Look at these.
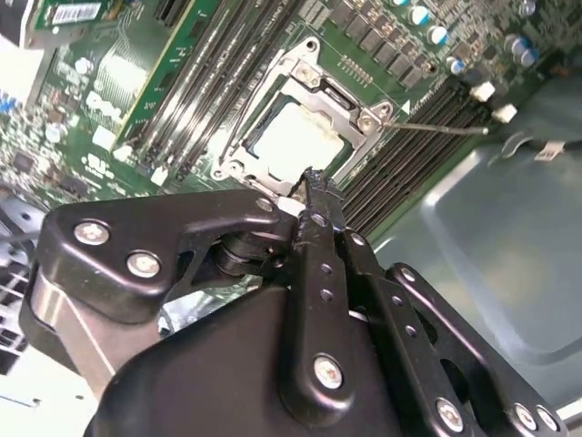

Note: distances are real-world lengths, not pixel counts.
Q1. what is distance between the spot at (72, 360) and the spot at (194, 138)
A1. Best guess: 16.2 cm.

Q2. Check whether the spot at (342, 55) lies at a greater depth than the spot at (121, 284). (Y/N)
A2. Y.

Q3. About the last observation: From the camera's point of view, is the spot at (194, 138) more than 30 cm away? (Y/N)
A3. N.

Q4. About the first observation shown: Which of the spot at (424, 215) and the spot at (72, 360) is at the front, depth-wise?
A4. The spot at (72, 360) is the nearer one.

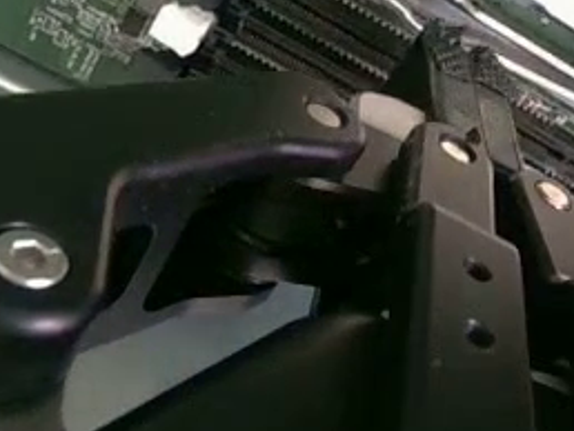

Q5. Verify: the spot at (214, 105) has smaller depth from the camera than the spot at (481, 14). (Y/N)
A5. Y.

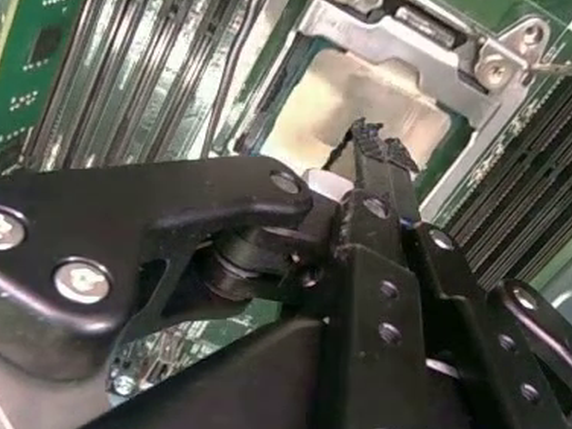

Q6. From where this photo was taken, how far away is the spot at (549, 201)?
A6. It's about 18.2 cm away.

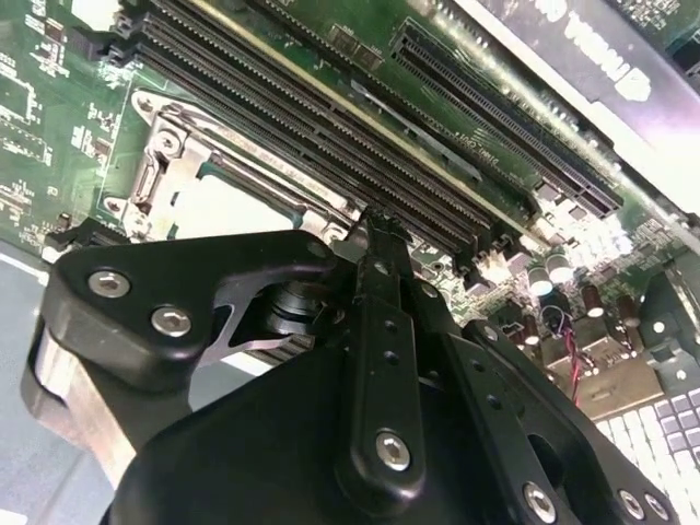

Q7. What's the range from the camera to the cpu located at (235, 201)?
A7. I'd estimate 16.3 cm.

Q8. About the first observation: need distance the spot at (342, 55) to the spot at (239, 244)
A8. About 13.6 cm.

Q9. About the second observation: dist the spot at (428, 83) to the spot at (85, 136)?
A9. It's about 6.8 cm.

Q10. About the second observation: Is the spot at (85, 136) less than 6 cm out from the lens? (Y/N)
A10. N.

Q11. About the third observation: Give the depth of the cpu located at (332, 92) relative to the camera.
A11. 16.0 cm from the camera.

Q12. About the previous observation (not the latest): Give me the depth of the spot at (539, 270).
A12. It's roughly 19.8 cm from the lens.

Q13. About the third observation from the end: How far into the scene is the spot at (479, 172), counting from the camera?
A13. Roughly 11.6 cm from the viewpoint.

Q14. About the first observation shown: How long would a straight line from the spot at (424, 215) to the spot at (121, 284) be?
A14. I get 21.0 cm.

